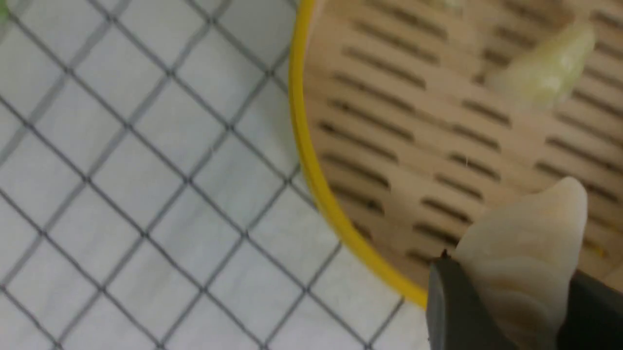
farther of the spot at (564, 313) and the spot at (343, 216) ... The spot at (343, 216).
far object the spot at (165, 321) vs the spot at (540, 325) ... The spot at (165, 321).
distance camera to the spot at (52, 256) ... 27.2 centimeters.
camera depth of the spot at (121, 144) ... 27.2 centimeters.
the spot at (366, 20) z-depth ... 23.8 centimeters.
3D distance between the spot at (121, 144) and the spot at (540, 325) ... 25.1 centimeters.
